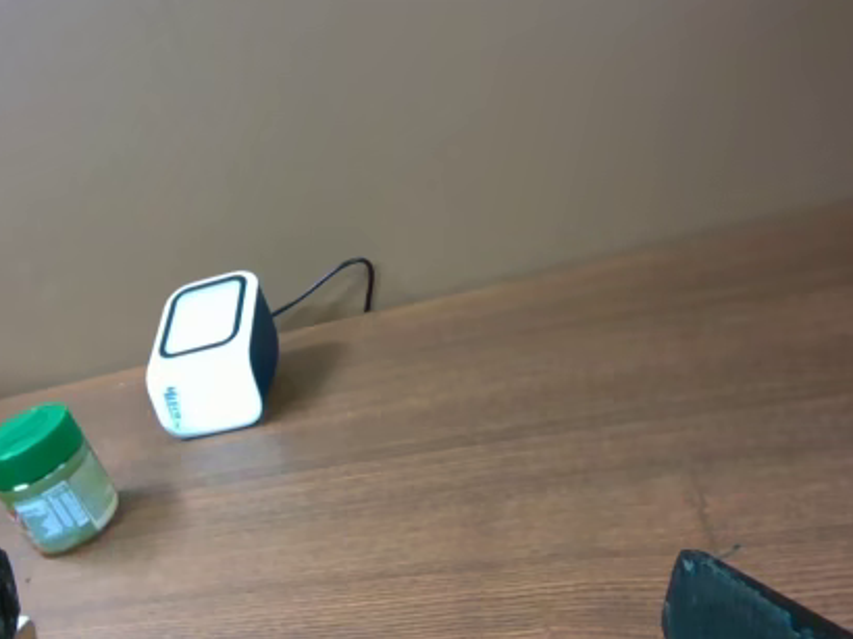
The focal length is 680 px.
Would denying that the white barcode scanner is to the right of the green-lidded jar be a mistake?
yes

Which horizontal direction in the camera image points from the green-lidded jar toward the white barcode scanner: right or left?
right

